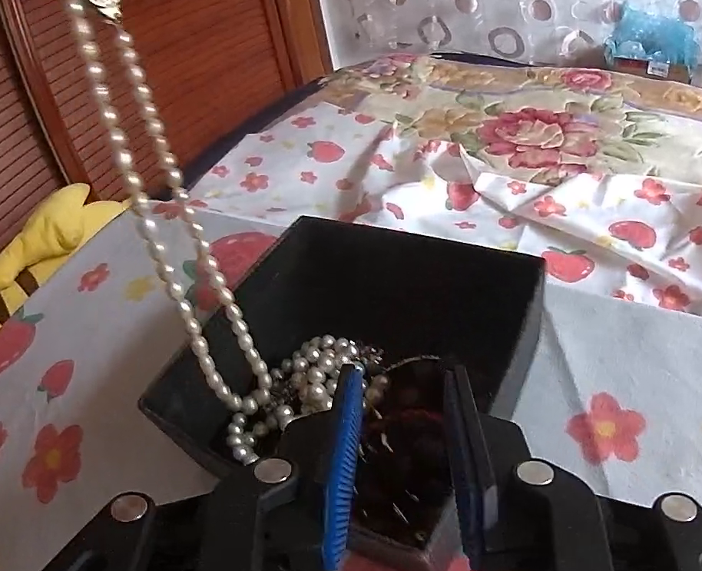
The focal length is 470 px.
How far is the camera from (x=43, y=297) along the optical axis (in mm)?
363

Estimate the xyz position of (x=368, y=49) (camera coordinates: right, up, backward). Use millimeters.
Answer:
(63, 1140, -2097)

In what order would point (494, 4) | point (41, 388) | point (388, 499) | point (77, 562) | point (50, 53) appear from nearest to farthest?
point (77, 562) → point (388, 499) → point (41, 388) → point (50, 53) → point (494, 4)

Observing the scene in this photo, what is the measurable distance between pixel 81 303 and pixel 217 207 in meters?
0.44

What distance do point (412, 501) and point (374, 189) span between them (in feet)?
2.23

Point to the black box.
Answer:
[391,276]

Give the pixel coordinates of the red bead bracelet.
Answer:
[405,438]

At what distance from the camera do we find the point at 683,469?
0.15m

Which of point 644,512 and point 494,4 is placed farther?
point 494,4

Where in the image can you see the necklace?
[122,115]

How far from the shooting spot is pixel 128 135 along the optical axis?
0.90 meters

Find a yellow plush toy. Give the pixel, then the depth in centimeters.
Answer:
(21,253), 55.3 centimeters

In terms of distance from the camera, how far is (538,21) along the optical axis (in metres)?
1.61

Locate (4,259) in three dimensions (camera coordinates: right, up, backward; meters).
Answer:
(-0.495, 0.030, -0.538)

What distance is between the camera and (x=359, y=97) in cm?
113.3

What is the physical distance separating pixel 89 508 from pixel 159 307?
148mm

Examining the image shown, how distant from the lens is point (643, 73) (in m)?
1.32

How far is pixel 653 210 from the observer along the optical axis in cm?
65.9

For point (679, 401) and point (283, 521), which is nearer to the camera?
point (283, 521)

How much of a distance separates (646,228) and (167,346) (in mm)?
687

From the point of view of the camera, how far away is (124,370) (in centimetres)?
27.6
